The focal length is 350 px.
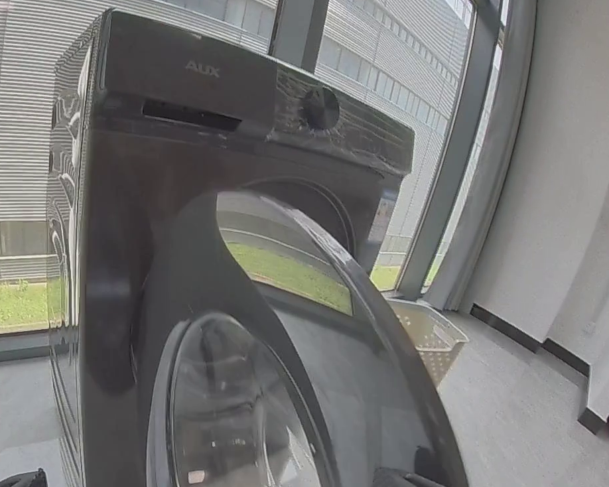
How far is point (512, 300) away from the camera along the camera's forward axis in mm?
2344

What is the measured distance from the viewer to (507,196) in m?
2.38

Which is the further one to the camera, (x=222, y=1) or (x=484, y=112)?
(x=484, y=112)

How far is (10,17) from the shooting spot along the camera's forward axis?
0.56 metres

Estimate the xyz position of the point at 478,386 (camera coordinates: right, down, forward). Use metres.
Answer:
(0.870, 0.641, 1.559)

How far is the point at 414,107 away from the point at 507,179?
1087 millimetres

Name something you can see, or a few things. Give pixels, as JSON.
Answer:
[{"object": "door", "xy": [281, 482]}]

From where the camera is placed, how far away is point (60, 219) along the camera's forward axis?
1.316ft

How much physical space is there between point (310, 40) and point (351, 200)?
2.362 ft

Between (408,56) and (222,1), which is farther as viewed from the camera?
(408,56)

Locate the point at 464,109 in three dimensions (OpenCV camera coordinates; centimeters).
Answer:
(100.2, -82.4, 210.5)

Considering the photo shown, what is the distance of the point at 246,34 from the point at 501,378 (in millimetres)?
1952

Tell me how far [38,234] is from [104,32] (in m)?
0.77

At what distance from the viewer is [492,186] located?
2328 mm

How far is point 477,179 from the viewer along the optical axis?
2280mm

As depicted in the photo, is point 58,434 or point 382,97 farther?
point 382,97

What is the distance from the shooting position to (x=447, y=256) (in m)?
2.38

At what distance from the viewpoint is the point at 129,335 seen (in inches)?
15.12
